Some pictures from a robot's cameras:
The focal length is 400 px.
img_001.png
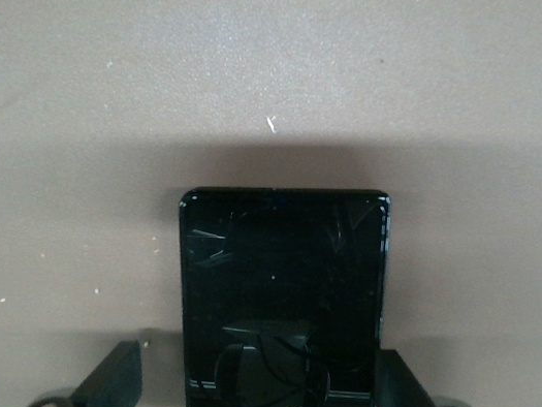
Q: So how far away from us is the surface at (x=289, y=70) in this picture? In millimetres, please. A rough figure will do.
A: Roughly 135 mm
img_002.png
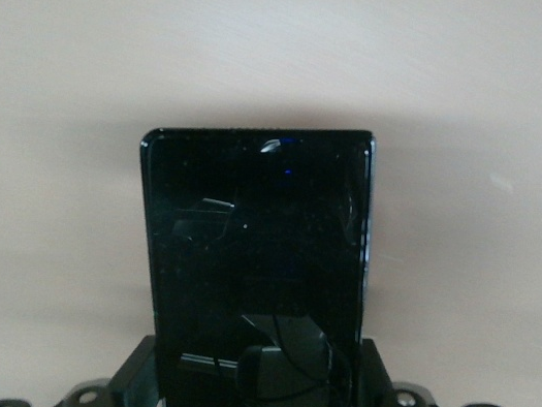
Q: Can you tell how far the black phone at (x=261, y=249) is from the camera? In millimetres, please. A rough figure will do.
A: Roughly 125 mm
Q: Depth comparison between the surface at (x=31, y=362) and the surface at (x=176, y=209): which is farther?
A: The surface at (x=31, y=362)
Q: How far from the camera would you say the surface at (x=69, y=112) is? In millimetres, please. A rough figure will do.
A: Roughly 181 mm
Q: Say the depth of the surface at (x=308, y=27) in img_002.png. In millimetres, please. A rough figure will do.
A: Roughly 165 mm
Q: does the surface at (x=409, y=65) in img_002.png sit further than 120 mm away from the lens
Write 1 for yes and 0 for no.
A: 1
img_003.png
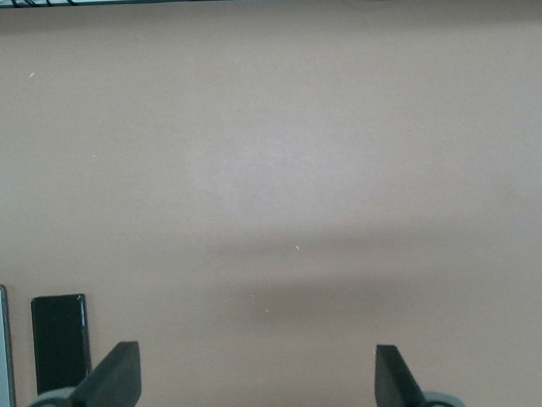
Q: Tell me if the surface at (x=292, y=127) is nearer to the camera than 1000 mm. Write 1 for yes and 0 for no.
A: 1
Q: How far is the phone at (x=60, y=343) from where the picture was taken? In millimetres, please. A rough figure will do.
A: Roughly 561 mm
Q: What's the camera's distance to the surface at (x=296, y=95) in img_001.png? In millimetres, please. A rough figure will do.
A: Roughly 137 mm
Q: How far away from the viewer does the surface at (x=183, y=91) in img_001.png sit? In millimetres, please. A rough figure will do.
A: Roughly 139 mm
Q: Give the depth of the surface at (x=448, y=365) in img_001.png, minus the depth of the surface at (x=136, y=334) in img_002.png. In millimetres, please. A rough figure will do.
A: -57 mm
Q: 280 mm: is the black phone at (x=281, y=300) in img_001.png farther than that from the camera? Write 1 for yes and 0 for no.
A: 0
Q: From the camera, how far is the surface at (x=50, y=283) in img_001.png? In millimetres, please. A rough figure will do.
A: Roughly 155 mm
